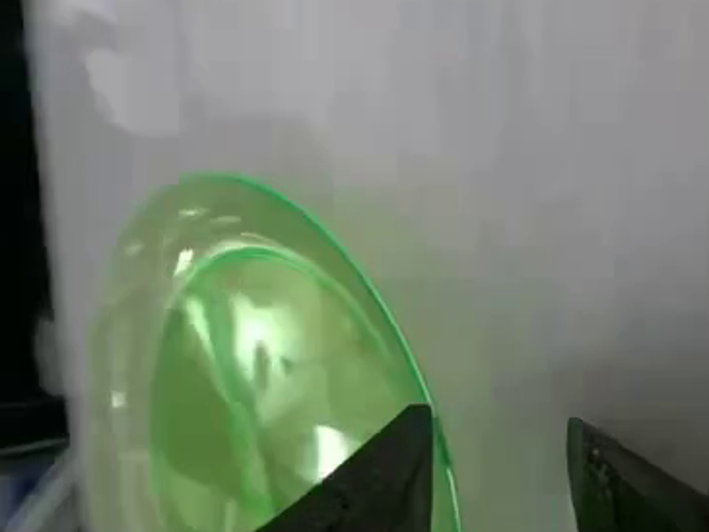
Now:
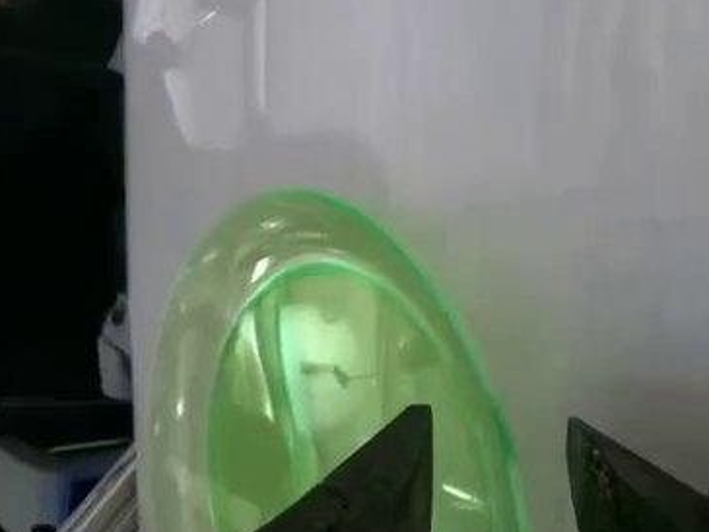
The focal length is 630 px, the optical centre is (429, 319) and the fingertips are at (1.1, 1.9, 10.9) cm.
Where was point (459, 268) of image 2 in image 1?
[388, 253]
